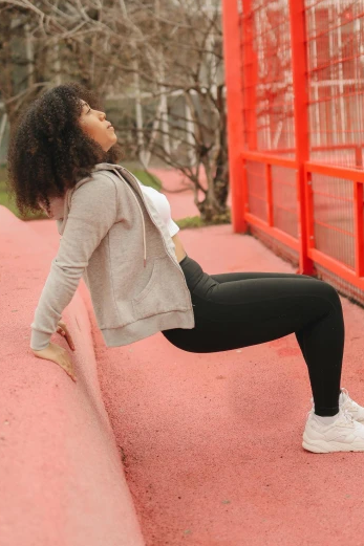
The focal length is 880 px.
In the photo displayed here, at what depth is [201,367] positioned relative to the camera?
4955mm

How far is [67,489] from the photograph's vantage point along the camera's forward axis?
87.4 inches

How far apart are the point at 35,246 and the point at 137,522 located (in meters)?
3.89

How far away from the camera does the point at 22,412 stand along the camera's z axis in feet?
8.33

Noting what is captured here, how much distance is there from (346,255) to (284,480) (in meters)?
2.80

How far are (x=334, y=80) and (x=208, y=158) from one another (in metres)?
5.88

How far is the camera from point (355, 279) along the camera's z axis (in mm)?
5614

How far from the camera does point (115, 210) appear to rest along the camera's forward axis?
301 cm

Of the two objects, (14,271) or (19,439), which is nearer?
(19,439)

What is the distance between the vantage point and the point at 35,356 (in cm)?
306

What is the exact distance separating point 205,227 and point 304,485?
7.40 metres

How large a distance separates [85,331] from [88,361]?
0.70m

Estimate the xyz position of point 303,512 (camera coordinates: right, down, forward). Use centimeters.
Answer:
(41, 82, 305)

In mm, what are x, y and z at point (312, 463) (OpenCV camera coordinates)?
(501, 734, 3435)

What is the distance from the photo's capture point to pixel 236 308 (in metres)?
3.27

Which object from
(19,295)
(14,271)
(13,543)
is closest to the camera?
(13,543)

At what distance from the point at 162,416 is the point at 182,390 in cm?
40

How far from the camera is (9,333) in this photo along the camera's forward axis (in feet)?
11.3

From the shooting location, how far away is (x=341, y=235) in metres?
5.94

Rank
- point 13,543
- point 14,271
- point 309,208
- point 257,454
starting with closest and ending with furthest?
point 13,543
point 257,454
point 14,271
point 309,208

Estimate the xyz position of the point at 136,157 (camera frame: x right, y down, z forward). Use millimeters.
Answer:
(-723, -1848, 14073)

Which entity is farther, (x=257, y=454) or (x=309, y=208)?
(x=309, y=208)

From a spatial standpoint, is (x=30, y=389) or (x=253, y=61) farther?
(x=253, y=61)
